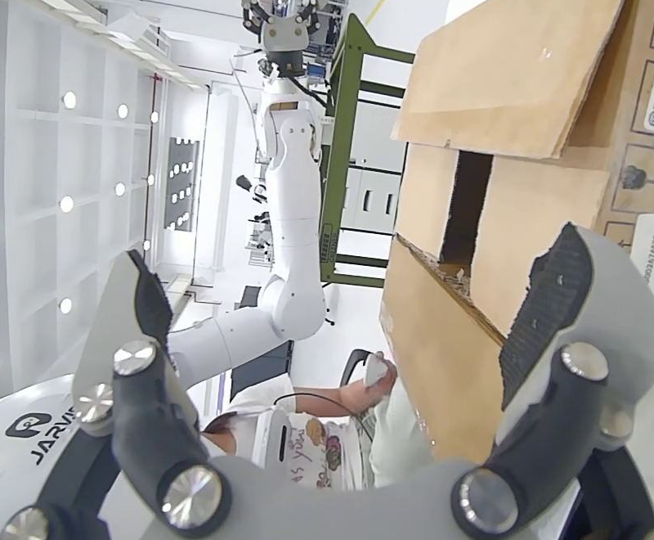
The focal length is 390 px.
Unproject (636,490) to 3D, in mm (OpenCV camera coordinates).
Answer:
(57, 41, 68)

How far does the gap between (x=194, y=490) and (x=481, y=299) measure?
25.8cm

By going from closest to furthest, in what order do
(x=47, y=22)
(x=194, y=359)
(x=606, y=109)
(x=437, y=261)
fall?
(x=606, y=109)
(x=437, y=261)
(x=194, y=359)
(x=47, y=22)

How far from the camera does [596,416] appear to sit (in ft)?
0.215

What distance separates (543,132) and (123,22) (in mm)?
6961

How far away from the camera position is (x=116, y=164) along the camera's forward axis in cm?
647.4

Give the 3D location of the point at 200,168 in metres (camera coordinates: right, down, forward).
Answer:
(-2.314, -1.821, 7.049)

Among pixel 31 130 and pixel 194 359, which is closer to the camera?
pixel 194 359

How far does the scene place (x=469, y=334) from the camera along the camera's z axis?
287mm

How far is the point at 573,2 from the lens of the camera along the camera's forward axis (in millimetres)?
180

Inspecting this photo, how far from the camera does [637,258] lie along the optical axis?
0.190 m

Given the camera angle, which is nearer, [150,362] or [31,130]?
[150,362]

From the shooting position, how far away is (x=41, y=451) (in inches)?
13.32

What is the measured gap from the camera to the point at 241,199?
6953 mm

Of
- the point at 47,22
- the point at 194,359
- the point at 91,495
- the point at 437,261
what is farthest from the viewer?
the point at 47,22

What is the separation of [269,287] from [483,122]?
0.518 meters

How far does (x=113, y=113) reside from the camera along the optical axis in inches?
246.23

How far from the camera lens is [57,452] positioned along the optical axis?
1.116 feet

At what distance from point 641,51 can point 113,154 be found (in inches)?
291.91

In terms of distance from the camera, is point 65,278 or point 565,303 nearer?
point 565,303

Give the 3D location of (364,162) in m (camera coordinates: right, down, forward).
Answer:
(0.176, -0.554, 1.987)

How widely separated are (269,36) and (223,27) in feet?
20.361

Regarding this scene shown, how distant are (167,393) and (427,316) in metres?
0.311
